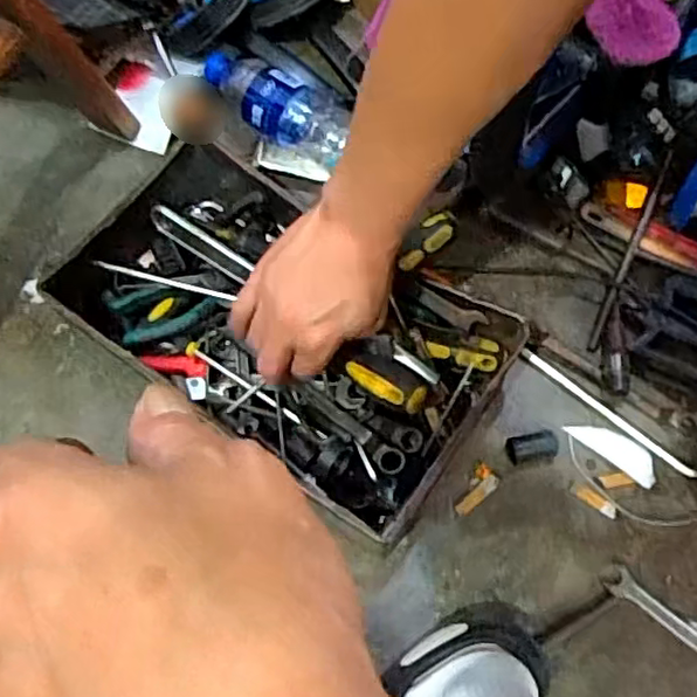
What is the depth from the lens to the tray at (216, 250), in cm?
64.9
